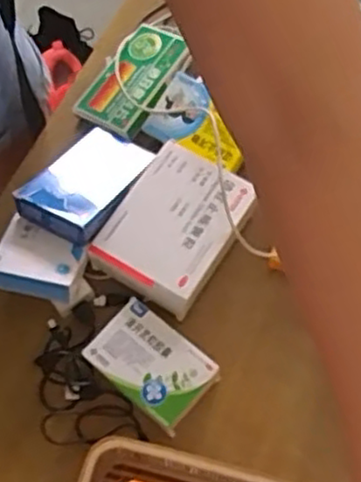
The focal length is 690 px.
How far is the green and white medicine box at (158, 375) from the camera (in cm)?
61.5
